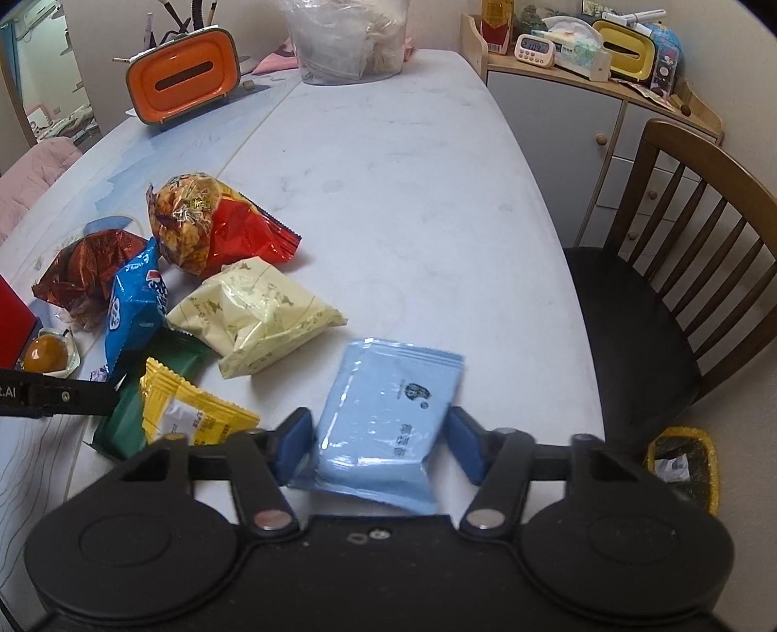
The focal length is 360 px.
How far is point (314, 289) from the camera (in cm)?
22.0
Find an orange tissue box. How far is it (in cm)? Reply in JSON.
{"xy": [181, 78], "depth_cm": 40.5}
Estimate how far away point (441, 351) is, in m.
0.179
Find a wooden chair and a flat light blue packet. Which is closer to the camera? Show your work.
Wooden chair: at (680, 272), depth ≈ 53.9 cm
Flat light blue packet: at (388, 413), depth ≈ 15.1 cm
Compare the depths: 15.1 < 53.9
Answer: flat light blue packet
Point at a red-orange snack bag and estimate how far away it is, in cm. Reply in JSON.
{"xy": [209, 224], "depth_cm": 19.3}
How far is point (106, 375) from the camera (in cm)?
16.8
